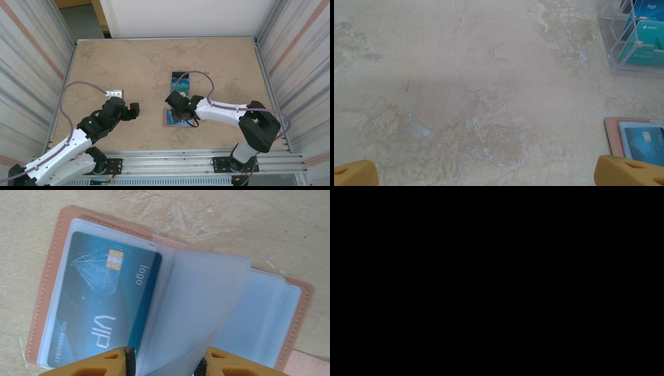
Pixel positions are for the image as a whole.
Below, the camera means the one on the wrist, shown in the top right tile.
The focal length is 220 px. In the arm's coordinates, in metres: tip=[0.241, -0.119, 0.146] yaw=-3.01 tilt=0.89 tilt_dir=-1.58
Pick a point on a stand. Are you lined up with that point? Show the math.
Stand: pixel (615, 63)
Where the gripper would land if lowered vertically: (459, 178)
Gap right in the picture ≈ 0.198 m
Gap up in the picture ≈ 0.142 m
Picture right, in the arm's axes = (cos(yaw), sin(yaw)) = (cos(-3.01), sin(-3.01)) = (-0.991, -0.131)
Picture up, in the arm's axes = (-sin(yaw), cos(yaw)) = (0.131, -0.991)
Move = gap right · picture right + gap up · picture up = 0.198 · (-0.991, -0.131) + 0.142 · (0.131, -0.991) = (-0.178, -0.167) m
Goal = tip + move = (0.241, -0.119) + (-0.178, -0.167) = (0.063, -0.286) m
Distance to move = √((-0.178)² + (-0.167)²) = 0.244 m
Lined up (within 0.02 m)? 0.244 ≥ 0.02, so no
